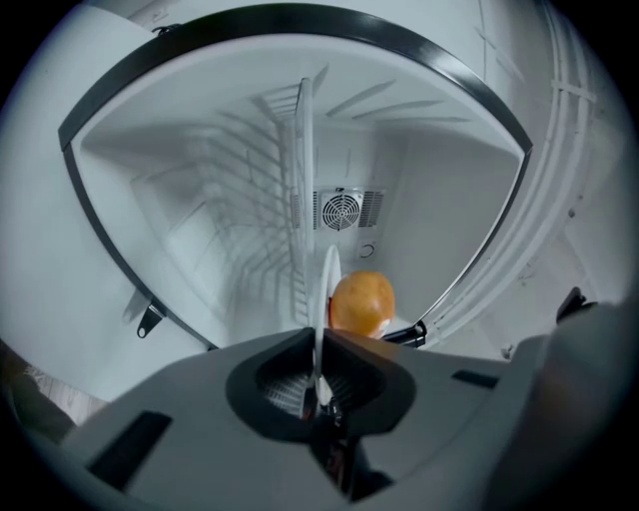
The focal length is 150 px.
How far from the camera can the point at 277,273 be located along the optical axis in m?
0.40

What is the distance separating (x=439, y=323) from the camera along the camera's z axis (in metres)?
1.69

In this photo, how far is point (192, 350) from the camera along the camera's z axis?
0.20 meters

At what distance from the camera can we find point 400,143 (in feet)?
0.77

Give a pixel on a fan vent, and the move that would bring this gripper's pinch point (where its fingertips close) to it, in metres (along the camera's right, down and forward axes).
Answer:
(342,211), offset (0.043, -0.149, 0.202)

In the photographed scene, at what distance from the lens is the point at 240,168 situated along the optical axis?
0.23m

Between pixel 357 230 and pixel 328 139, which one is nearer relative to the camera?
pixel 328 139

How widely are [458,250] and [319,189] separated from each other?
0.27 m

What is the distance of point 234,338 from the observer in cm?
25.7

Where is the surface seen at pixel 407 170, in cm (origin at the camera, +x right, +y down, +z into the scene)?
(18.3, -17.7, 26.1)

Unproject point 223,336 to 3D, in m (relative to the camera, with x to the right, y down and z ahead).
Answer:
(-0.179, 0.151, 0.233)

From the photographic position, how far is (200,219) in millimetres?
209

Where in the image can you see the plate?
(327, 284)

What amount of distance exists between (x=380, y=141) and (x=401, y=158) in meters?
0.06

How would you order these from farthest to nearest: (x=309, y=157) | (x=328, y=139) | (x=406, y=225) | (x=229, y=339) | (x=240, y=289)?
(x=240, y=289) > (x=406, y=225) > (x=229, y=339) > (x=328, y=139) > (x=309, y=157)

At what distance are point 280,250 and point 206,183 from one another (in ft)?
0.70

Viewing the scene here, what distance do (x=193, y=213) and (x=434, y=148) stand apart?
408 mm

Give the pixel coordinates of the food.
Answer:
(361, 302)

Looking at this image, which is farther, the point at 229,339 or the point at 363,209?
the point at 363,209

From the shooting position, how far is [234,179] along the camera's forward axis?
0.776ft
